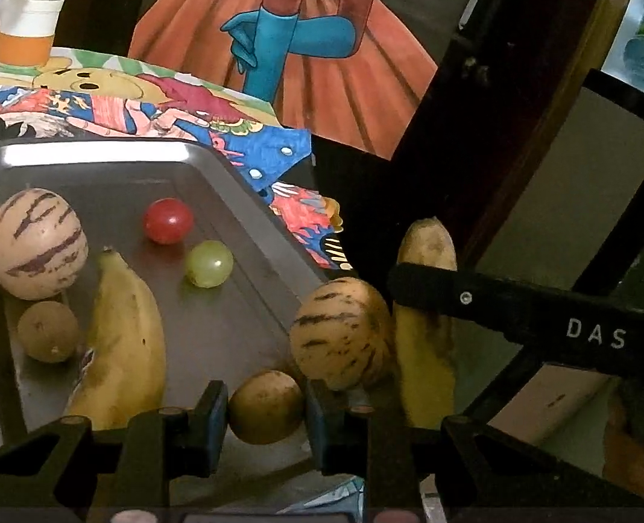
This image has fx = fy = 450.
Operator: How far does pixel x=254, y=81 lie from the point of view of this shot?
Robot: I'd say 81.9 centimetres.
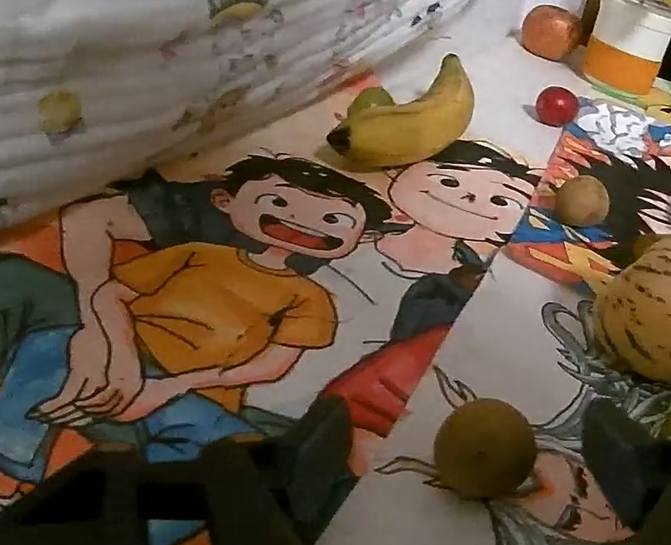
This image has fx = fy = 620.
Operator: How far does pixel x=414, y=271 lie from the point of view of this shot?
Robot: I'd say 24.6 centimetres.
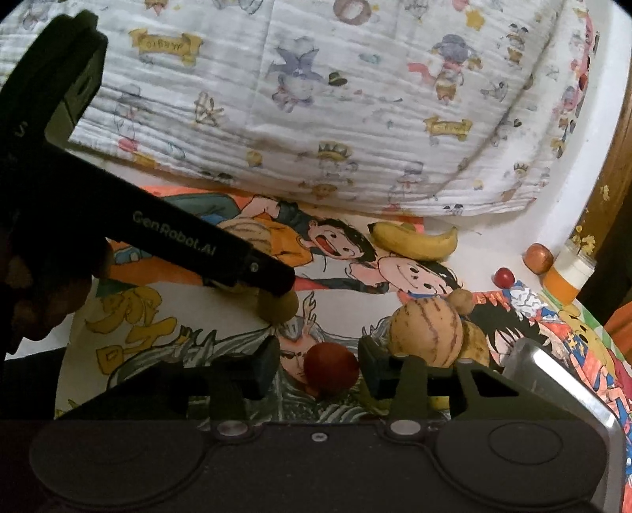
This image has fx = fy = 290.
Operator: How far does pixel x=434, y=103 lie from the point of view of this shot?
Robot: I'd say 26.8 centimetres.
